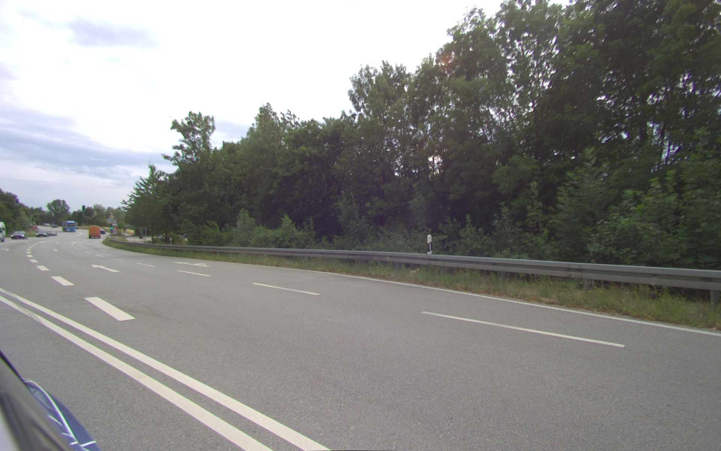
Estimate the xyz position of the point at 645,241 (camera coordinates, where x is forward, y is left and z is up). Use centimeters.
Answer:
(821, -637, -36)

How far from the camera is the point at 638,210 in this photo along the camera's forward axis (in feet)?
28.9

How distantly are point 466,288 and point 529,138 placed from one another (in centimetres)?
1224

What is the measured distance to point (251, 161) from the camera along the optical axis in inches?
1163

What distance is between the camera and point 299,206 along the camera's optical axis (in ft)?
99.0

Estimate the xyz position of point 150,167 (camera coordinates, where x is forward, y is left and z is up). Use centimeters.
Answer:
(4423, 2418, 650)

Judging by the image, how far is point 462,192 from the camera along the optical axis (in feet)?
53.8

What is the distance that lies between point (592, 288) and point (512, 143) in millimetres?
10944

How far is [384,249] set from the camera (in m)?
14.4

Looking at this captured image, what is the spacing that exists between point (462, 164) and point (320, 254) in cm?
721

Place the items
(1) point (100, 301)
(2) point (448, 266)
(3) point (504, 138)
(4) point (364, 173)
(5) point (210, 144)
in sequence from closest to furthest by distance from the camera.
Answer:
1. (1) point (100, 301)
2. (2) point (448, 266)
3. (3) point (504, 138)
4. (4) point (364, 173)
5. (5) point (210, 144)

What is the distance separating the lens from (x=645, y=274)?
264 inches

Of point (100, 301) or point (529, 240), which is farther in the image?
point (529, 240)

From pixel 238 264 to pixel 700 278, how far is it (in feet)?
56.3

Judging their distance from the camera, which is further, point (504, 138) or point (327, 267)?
point (504, 138)

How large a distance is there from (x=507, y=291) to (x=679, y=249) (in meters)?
3.42

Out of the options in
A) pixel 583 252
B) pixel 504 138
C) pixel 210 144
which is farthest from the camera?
pixel 210 144

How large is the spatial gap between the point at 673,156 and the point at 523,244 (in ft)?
14.5

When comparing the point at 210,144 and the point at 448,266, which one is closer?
the point at 448,266

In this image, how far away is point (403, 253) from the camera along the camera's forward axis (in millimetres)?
11905

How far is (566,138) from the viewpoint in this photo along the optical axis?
1446cm

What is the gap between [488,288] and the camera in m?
8.91

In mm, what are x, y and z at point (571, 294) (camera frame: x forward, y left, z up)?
(7561, -4365, -1368)
